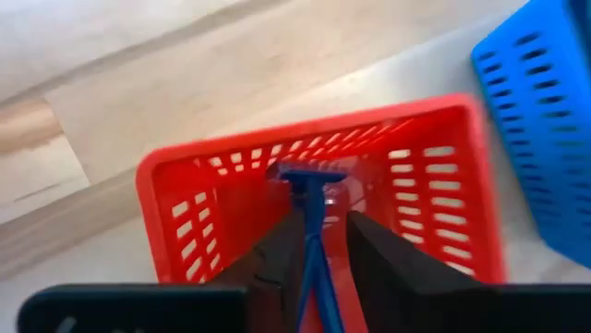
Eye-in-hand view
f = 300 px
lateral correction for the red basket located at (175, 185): Left
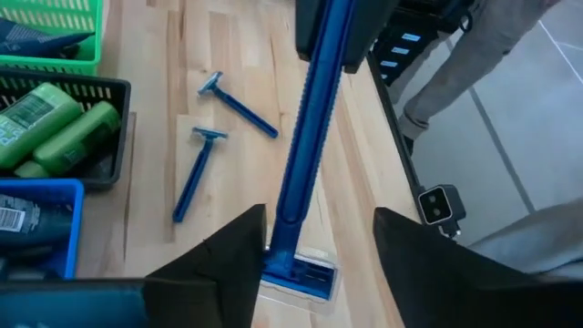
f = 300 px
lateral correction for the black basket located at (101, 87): Left
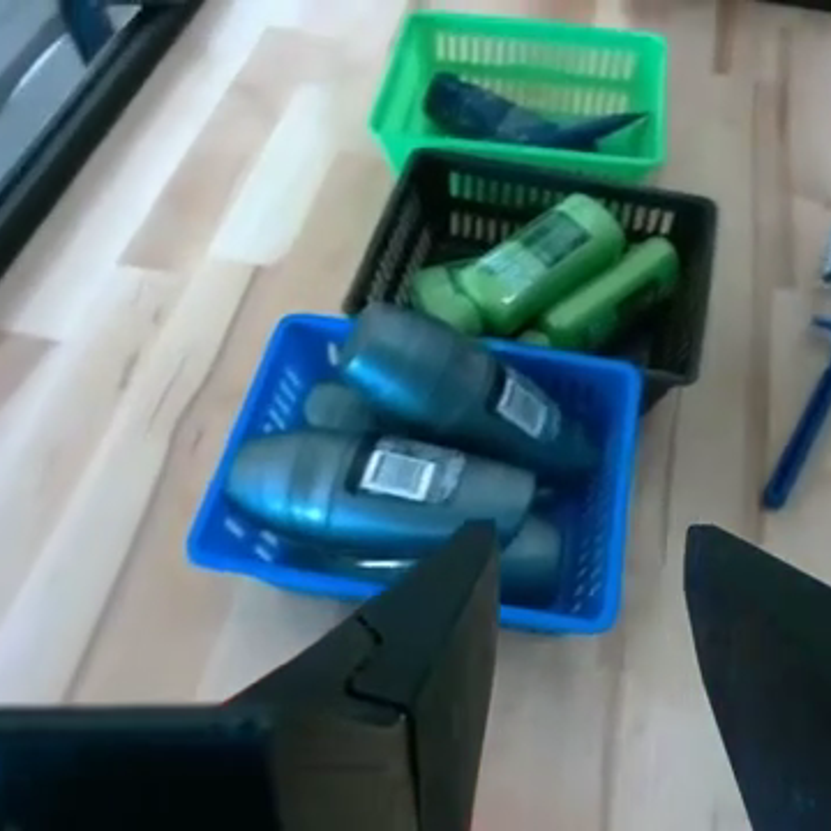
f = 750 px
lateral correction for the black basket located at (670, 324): Right
